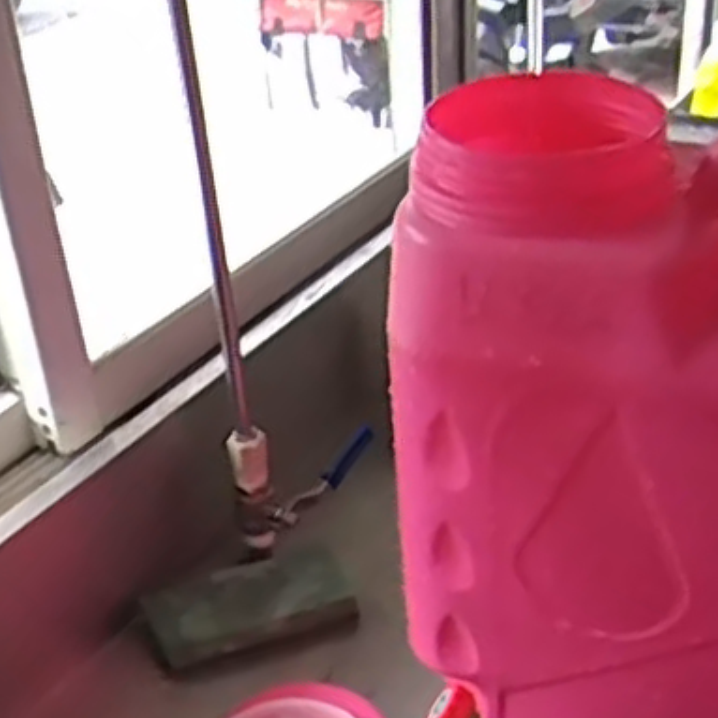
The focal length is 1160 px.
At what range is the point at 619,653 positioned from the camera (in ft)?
1.87

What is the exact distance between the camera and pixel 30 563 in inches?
36.01

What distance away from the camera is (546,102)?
59.5 centimetres

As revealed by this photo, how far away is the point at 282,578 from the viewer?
2.791 ft

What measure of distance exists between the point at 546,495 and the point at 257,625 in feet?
1.13

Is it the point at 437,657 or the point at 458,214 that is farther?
the point at 437,657

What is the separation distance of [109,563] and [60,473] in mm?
167

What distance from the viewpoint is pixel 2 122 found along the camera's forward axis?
0.72 m

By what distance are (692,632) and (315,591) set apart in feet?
1.14

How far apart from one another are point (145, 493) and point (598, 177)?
0.55 meters

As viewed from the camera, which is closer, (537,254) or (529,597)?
(537,254)

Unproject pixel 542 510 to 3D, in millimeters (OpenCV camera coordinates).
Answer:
(88, 73, 553)

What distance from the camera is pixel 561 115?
0.60 metres

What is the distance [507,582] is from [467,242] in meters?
0.18

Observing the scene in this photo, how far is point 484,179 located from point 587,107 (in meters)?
0.11

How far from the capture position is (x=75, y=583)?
941 mm

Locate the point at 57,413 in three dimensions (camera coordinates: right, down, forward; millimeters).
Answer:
(-217, 39, 831)

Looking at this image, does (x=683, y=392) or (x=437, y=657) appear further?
(x=437, y=657)

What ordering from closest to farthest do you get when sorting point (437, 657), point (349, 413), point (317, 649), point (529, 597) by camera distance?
1. point (529, 597)
2. point (437, 657)
3. point (317, 649)
4. point (349, 413)

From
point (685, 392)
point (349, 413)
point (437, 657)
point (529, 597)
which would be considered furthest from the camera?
point (349, 413)

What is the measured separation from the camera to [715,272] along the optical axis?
509 mm

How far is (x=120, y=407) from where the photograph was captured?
843mm

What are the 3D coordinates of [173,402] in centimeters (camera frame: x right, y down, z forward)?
(-13.6, 3.2, 84.9)
